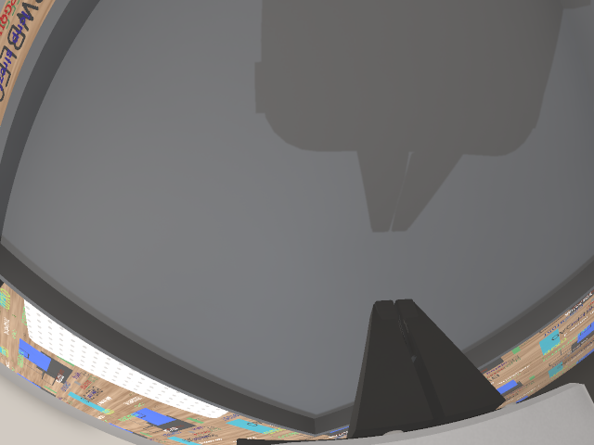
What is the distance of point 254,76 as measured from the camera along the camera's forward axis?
9.1cm

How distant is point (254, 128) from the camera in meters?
0.10

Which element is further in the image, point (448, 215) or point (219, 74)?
point (448, 215)

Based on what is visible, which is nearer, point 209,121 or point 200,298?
point 209,121

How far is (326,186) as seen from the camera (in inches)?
4.53

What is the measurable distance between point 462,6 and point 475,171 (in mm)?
68

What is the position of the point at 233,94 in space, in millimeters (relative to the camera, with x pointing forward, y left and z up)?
(94, 21, 43)

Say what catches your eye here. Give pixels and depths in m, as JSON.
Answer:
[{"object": "tray", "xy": [298, 184], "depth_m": 0.114}]

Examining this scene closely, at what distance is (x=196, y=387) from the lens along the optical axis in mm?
187

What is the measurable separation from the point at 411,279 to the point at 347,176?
0.228 feet

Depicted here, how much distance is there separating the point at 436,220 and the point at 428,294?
5.0 centimetres

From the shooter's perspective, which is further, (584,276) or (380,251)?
(584,276)

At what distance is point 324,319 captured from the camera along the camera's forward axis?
0.16 meters

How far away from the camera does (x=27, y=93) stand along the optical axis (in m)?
0.07

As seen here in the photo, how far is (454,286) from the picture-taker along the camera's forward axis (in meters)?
0.15

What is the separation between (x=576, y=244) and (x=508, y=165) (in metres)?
0.11

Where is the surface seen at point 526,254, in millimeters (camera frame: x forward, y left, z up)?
(143, -135, -19)

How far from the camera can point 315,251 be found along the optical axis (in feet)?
0.44
